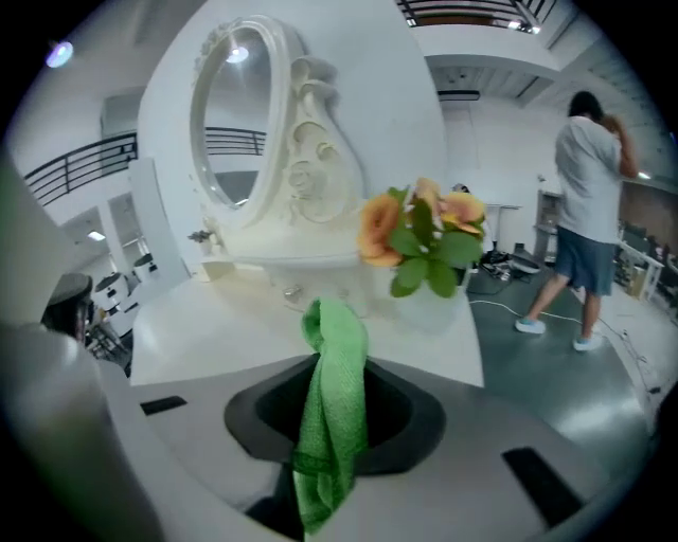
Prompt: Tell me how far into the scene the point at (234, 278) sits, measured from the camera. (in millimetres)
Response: Approximately 435 mm.

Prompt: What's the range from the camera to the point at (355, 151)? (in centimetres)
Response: Approximately 22.6 cm.

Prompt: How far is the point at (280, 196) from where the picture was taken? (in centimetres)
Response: Approximately 29.8 cm.

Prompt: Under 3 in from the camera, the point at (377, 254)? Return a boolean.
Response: False

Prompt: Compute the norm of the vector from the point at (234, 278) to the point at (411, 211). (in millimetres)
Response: Approximately 500 mm.

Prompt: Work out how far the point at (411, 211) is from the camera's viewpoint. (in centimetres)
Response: Approximately 10.8 cm.

